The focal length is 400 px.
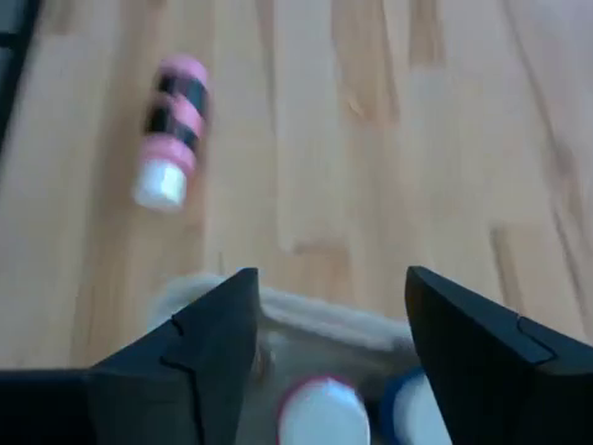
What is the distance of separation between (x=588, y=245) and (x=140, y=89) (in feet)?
1.05

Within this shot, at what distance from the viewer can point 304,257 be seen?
0.802 ft

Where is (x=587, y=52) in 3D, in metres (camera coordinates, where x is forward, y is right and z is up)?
(0.297, 0.221, 0.129)

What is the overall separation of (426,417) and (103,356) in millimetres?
182

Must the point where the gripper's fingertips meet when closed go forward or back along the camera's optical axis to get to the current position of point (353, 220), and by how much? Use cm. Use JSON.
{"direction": "forward", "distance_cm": 14.3}

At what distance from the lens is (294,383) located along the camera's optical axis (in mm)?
216

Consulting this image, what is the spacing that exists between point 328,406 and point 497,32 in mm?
312

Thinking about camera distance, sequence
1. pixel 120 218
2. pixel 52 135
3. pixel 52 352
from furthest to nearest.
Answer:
pixel 52 135
pixel 120 218
pixel 52 352

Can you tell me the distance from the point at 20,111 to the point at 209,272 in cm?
18.9

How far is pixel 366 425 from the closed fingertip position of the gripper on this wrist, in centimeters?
4.4

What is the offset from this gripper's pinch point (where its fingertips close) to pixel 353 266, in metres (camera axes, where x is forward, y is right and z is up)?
(0.133, 0.022, -0.009)

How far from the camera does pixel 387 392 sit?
14.9 cm

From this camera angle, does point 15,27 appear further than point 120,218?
Yes

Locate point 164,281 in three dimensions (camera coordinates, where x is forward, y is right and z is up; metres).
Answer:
(0.241, -0.078, -0.035)

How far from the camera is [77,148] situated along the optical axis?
0.909 ft

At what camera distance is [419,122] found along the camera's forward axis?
27.8 cm

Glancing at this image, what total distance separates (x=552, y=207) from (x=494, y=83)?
101mm

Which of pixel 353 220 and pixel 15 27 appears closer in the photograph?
pixel 353 220

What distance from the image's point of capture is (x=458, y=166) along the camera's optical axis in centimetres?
26.5

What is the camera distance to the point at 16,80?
0.30 meters

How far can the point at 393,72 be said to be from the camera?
295 millimetres

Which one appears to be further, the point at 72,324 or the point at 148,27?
the point at 148,27

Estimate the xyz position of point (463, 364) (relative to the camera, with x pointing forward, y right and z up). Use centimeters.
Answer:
(7.7, 3.2, -2.7)

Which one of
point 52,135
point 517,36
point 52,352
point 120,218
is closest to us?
point 52,352

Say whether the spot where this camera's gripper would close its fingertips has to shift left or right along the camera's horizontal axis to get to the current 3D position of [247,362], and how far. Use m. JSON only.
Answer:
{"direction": "left", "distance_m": 0.024}

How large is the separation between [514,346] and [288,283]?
181mm

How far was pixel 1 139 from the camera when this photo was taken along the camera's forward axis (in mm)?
281
